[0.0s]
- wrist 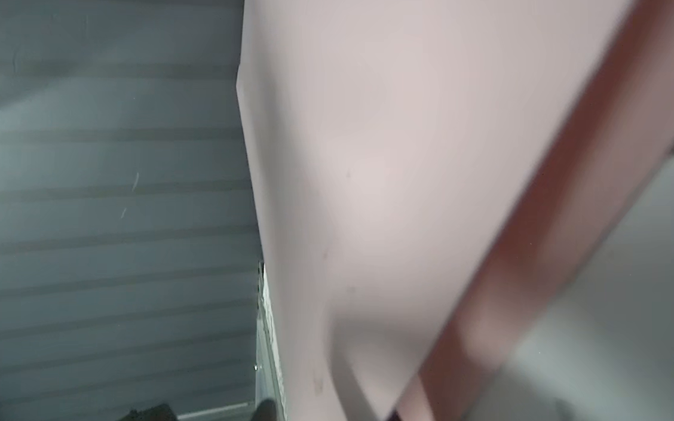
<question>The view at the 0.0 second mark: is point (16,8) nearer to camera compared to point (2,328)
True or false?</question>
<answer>true</answer>
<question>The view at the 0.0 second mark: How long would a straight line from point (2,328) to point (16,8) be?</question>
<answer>roughly 32.6 cm</answer>
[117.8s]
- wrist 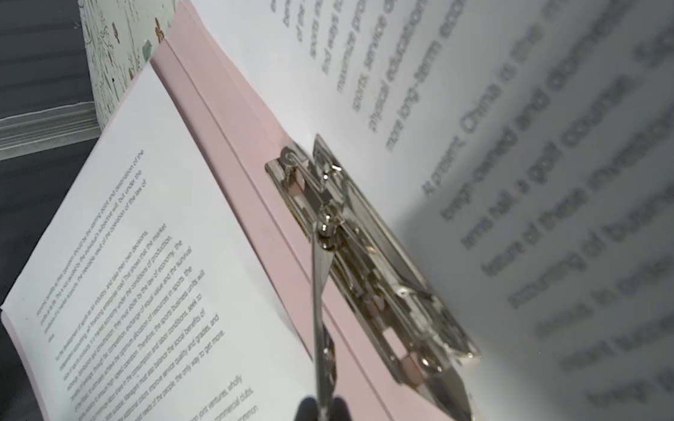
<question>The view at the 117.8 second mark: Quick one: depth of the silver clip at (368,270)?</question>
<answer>roughly 11.8 cm</answer>
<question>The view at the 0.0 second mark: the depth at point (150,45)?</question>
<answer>roughly 31.7 cm</answer>
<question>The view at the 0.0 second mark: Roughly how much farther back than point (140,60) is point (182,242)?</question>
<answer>roughly 11.5 cm</answer>
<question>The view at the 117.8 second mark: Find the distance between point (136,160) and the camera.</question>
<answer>roughly 19.4 cm</answer>
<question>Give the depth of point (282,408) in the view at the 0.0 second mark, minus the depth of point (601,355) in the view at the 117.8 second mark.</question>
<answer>27.7 cm</answer>
